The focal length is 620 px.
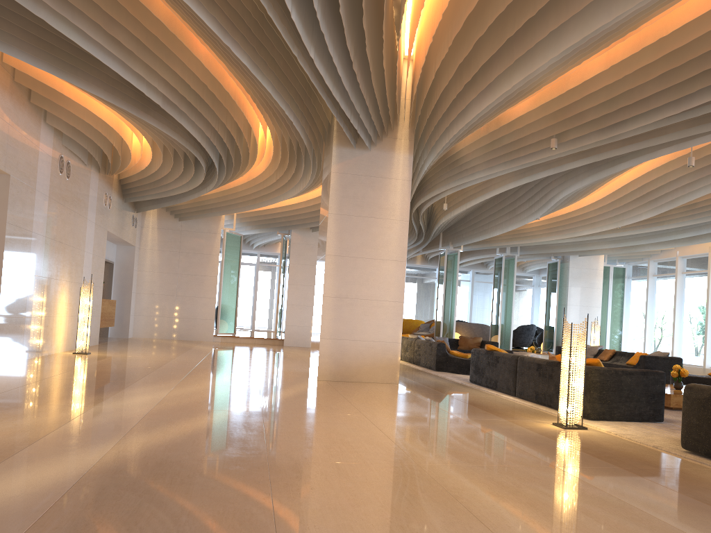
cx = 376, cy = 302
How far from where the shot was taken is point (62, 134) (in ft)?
34.2

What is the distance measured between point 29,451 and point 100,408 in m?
1.75

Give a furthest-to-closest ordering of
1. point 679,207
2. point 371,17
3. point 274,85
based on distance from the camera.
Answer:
point 679,207
point 274,85
point 371,17

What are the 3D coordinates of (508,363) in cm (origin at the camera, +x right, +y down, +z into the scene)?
(186, 87, 871)

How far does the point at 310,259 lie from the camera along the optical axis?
18738 mm

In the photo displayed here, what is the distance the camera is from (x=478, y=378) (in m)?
9.82

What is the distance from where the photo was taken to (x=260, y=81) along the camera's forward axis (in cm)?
682

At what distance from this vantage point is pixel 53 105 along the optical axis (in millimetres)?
9309

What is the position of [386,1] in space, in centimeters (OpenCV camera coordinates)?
(10, -316, 647)

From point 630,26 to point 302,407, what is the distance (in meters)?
4.88

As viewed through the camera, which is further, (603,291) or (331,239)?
(603,291)

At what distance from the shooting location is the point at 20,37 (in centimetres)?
649

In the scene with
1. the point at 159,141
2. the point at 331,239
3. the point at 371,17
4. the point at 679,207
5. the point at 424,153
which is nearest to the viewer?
the point at 371,17

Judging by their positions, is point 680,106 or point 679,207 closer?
point 680,106

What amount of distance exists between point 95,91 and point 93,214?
5.72 meters

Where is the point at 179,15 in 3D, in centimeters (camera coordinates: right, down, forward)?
(-201, -292, 628)

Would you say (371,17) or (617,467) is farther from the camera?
(371,17)

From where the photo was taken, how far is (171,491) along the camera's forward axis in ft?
10.3

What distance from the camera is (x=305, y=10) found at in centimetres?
574

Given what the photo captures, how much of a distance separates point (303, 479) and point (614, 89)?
603 centimetres

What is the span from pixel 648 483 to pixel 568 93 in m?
5.45

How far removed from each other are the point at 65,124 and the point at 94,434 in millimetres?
7497

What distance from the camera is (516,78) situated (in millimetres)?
6419
